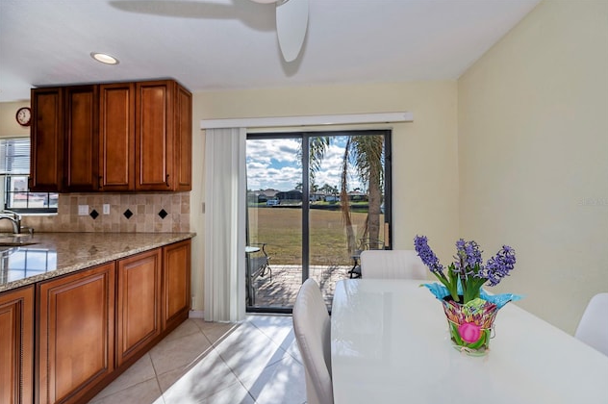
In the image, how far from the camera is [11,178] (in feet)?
10.1

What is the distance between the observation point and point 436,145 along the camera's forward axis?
8.45ft

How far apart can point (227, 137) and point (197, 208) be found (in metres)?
0.85

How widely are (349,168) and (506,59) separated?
59.3 inches

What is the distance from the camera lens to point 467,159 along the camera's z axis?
94.6 inches

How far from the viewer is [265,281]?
2994 millimetres

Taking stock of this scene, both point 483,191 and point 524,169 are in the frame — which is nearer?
point 524,169

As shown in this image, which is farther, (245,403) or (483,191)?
(483,191)

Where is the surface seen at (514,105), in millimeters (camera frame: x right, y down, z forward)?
(1486, -684, 1813)

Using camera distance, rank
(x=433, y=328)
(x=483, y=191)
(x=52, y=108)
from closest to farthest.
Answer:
(x=433, y=328), (x=483, y=191), (x=52, y=108)

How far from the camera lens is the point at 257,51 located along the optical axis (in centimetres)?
207

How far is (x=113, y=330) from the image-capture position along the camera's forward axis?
1.78m

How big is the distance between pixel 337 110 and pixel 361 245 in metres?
1.46

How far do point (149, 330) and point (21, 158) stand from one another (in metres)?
2.77

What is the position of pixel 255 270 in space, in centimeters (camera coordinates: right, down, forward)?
(-56, 80, 297)

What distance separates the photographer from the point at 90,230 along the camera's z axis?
9.37 feet

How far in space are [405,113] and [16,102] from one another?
4455 millimetres

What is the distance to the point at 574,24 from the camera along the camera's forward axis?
135 centimetres

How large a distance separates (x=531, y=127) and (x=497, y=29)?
2.47 feet

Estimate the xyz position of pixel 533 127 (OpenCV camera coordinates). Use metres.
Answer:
(1.48, -0.48, 1.65)

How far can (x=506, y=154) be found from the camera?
6.24 feet

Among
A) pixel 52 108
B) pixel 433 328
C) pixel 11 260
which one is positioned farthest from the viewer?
pixel 52 108

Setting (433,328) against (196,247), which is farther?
(196,247)
